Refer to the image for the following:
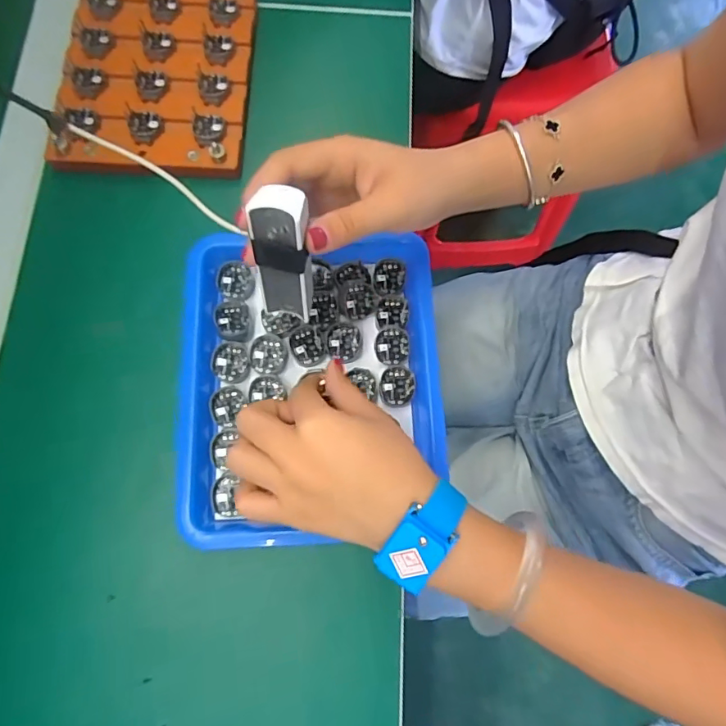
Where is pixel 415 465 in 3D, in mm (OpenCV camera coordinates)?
(28, 55, 268)

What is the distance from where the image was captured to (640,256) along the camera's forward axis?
42.3 centimetres

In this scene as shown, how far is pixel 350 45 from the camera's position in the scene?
1.518ft

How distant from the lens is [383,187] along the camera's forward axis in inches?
10.65

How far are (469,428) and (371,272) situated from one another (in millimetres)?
221

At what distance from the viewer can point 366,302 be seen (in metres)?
0.36

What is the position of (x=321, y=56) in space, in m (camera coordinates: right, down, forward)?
(-0.038, -0.283, 0.463)

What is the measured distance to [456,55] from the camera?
611mm

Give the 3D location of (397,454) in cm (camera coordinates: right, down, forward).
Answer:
(1.9, 4.9, 27.1)

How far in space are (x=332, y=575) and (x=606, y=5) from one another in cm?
72.5

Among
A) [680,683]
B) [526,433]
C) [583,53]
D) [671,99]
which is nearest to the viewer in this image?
[680,683]

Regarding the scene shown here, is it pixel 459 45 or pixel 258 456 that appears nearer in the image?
pixel 258 456

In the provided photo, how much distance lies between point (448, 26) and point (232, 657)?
660mm

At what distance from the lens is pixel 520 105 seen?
0.71m

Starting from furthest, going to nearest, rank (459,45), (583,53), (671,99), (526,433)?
(583,53) > (459,45) > (526,433) > (671,99)

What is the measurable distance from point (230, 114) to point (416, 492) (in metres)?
0.34

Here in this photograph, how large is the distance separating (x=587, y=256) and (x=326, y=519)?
0.38 metres

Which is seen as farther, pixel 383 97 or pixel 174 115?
pixel 383 97

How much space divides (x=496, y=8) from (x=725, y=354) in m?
0.52

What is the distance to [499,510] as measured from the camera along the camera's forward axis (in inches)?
17.85

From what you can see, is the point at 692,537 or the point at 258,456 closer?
the point at 258,456

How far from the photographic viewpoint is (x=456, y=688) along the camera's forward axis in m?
0.96

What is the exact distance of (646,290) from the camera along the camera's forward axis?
0.39m
